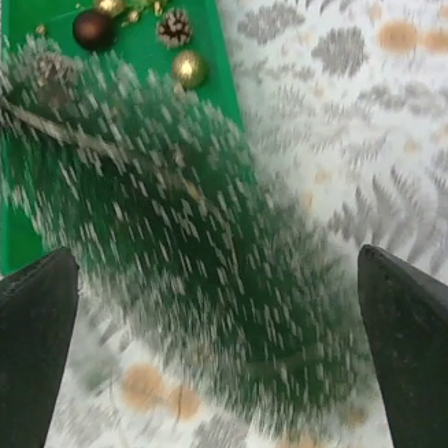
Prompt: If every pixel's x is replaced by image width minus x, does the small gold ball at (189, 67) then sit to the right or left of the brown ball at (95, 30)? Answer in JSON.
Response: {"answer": "left"}

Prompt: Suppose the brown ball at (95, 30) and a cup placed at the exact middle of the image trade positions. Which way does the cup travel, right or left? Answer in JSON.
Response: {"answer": "left"}

